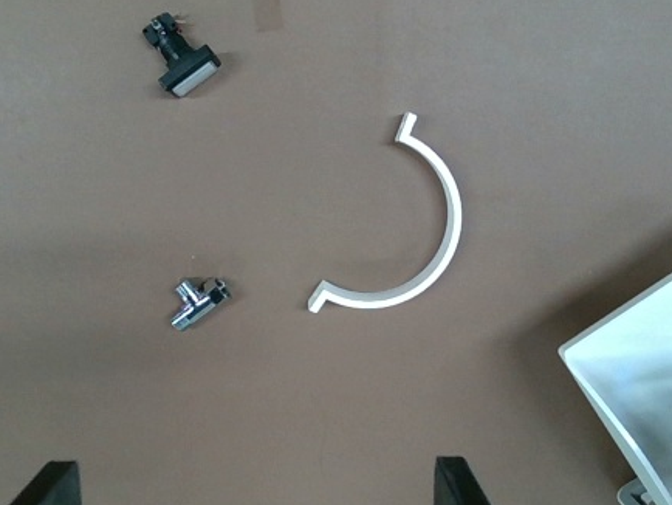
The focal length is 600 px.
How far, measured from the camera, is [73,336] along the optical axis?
1.787 feet

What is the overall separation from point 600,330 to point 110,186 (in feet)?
1.421

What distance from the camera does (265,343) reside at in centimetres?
55.9

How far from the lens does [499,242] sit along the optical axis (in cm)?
55.6

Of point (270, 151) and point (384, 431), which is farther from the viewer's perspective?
point (384, 431)

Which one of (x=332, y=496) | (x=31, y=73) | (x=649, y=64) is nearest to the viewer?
(x=31, y=73)

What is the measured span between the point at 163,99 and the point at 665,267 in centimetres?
48.1

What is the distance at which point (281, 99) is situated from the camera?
51.7cm

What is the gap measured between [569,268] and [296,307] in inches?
9.99

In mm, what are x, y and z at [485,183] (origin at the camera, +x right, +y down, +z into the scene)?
(133, -62, 544)

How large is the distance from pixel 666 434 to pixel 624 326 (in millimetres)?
114

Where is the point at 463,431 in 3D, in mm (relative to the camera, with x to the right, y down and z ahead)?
(123, 173, 590)

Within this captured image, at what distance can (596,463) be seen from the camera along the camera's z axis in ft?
1.993

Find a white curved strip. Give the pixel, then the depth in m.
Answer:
(452,228), 0.536 m

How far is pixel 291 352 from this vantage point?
0.562 meters

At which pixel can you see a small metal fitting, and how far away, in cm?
(198,302), 52.9 cm

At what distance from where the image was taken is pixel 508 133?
537 millimetres

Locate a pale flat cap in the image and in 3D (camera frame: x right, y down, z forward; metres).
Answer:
[195,79], at (-0.117, -0.143, 0.490)

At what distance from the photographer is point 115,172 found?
51.8 centimetres

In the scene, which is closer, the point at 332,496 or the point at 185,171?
the point at 185,171
